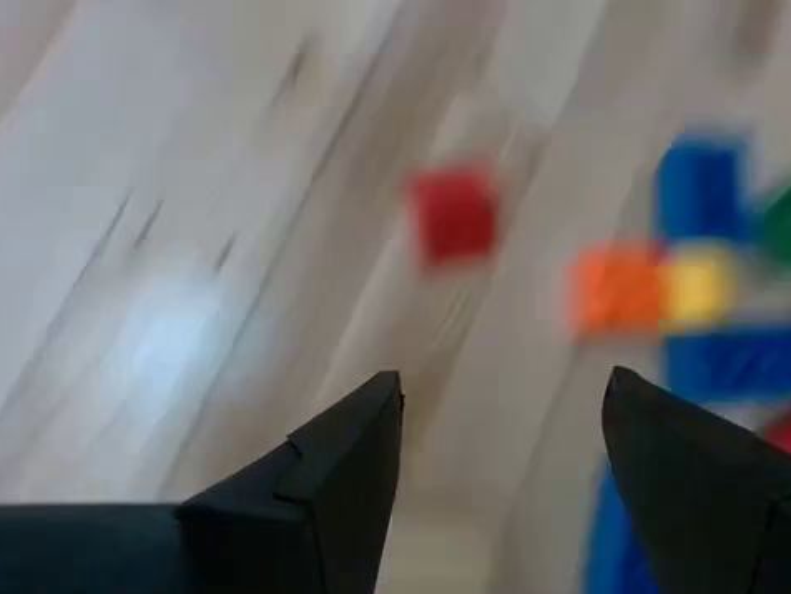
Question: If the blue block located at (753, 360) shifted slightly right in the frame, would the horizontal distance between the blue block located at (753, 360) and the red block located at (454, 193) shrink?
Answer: No.

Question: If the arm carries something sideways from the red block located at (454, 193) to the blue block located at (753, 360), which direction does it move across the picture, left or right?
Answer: Right.

